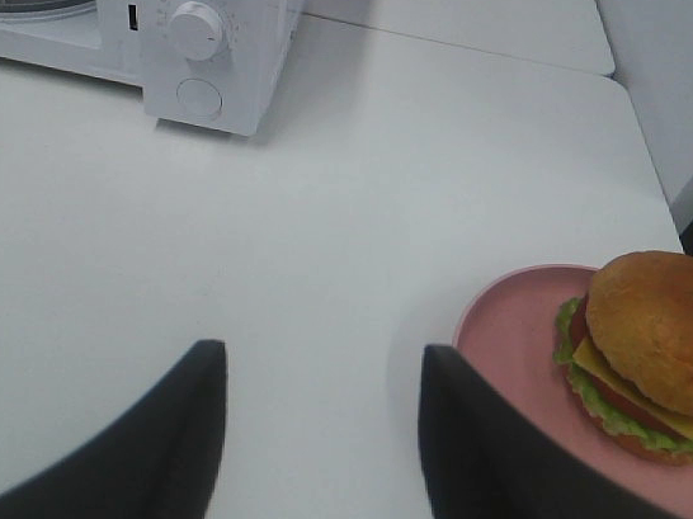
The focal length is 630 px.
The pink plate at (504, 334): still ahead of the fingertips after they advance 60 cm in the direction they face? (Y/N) N.
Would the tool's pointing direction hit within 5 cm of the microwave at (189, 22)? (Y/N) N.
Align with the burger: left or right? Right, as far as I can tell.
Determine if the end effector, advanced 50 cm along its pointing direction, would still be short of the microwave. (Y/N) N.
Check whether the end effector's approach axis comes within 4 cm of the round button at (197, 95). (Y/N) N.
